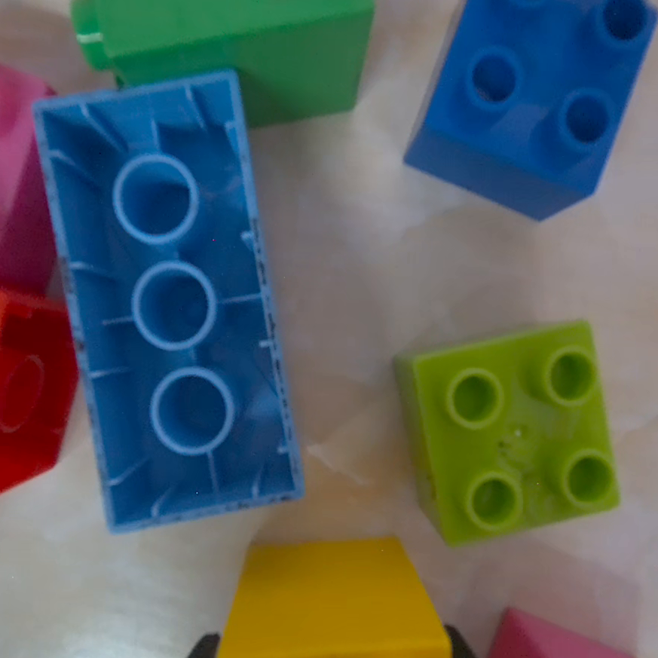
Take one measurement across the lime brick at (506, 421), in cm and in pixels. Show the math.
Actual size ≈ 3.1 cm
Edge pixels: (490, 339), (527, 527)
Size in pixels = √((527 − 490)² + (527 − 339)²) = 192 px
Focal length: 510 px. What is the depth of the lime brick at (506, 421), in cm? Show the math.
Distance = focal length × actual size ÷ size in pixels = 510 × 3.1 ÷ 192 = 8.2 cm
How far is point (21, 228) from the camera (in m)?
0.086
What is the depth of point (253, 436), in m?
0.087
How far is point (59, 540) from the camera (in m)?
0.104
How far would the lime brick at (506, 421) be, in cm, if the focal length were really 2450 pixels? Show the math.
Distance = focal length × actual size ÷ size in pixels = 2450 × 3.1 ÷ 192 = 39.6 cm
